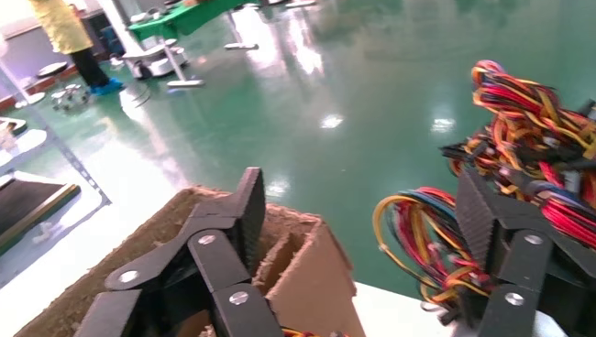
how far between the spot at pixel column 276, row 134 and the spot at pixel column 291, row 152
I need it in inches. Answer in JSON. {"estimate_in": 12.5}
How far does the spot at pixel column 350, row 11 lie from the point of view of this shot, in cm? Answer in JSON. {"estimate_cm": 488.5}
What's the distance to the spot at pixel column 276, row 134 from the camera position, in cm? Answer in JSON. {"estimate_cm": 289.4}
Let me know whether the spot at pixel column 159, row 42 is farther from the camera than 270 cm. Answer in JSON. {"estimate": true}
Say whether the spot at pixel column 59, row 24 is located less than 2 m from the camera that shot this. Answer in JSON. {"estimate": false}
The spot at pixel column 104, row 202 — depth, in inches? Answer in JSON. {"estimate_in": 76.2}
